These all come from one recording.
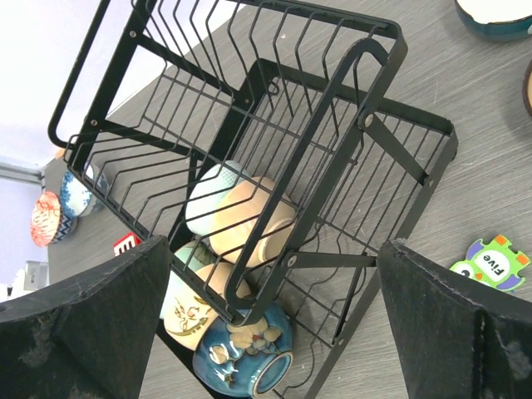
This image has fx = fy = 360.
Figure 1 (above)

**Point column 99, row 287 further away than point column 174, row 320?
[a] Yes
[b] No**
[b] No

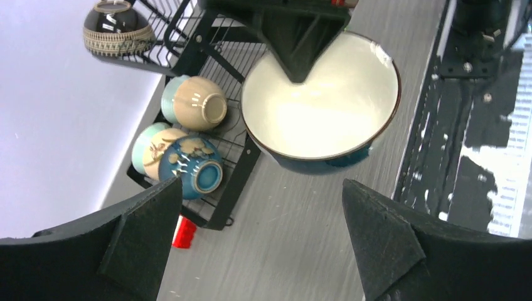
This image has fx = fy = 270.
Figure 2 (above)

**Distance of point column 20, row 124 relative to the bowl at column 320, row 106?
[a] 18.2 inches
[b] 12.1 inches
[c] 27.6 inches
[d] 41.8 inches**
[c] 27.6 inches

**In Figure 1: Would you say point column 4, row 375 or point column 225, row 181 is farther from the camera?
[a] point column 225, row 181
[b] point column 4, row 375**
[a] point column 225, row 181

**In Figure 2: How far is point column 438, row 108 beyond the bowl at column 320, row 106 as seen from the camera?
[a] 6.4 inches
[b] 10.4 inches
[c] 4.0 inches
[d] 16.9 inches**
[a] 6.4 inches

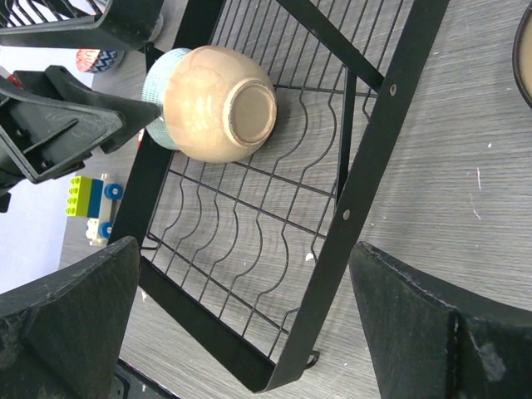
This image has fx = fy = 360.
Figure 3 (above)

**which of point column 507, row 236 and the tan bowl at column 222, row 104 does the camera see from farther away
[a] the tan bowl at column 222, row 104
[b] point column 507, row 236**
[a] the tan bowl at column 222, row 104

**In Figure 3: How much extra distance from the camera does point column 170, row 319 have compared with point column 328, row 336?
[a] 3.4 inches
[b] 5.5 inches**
[b] 5.5 inches

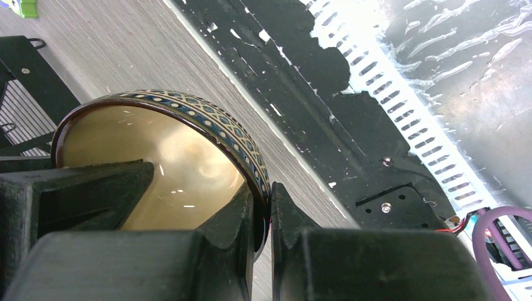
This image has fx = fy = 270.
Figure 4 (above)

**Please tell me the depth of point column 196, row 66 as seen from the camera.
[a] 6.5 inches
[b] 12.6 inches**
[b] 12.6 inches

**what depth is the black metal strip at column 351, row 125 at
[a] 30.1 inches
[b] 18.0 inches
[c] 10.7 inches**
[c] 10.7 inches

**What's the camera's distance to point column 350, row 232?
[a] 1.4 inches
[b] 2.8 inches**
[a] 1.4 inches

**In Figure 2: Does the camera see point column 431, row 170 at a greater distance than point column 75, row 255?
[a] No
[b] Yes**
[b] Yes

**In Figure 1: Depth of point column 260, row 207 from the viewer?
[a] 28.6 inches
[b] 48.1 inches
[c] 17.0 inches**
[c] 17.0 inches

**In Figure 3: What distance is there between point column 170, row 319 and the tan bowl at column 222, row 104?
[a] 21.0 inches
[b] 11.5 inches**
[b] 11.5 inches

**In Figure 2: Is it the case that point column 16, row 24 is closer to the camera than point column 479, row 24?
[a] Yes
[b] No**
[b] No

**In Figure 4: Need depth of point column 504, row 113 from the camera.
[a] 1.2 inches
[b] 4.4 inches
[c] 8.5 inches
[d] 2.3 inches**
[c] 8.5 inches

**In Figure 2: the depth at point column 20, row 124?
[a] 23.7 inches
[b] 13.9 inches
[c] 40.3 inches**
[a] 23.7 inches

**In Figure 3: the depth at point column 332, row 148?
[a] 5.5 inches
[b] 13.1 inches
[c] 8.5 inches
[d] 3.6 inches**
[b] 13.1 inches

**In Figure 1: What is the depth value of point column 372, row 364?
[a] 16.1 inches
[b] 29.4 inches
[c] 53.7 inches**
[a] 16.1 inches

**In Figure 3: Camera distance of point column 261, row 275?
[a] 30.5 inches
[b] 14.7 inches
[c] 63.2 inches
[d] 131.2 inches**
[b] 14.7 inches

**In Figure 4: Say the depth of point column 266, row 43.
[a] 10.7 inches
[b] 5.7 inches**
[a] 10.7 inches

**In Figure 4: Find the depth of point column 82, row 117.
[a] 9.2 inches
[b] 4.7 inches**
[b] 4.7 inches

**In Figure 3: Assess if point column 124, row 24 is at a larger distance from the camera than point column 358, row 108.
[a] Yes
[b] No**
[b] No

